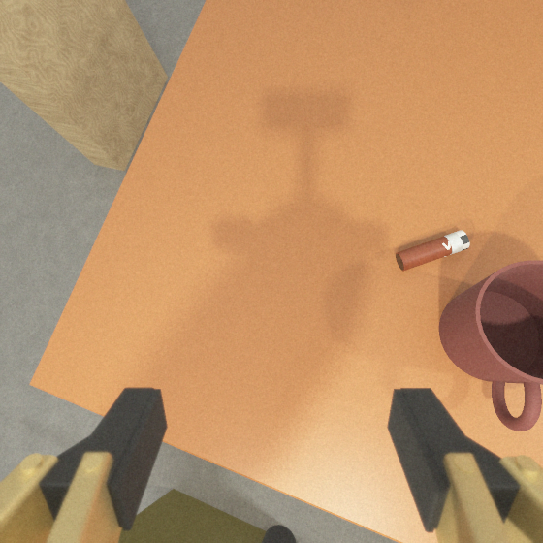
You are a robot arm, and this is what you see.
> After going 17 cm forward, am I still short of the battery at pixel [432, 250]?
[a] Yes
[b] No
[a] Yes
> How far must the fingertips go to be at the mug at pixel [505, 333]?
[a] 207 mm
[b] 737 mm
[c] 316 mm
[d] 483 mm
[c] 316 mm
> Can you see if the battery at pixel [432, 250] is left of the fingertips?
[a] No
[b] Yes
[a] No
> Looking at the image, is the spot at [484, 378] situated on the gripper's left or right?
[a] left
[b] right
[b] right
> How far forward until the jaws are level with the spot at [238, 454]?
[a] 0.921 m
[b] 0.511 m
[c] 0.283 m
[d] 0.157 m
[d] 0.157 m
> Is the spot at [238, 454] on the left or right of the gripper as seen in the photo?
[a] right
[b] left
[b] left
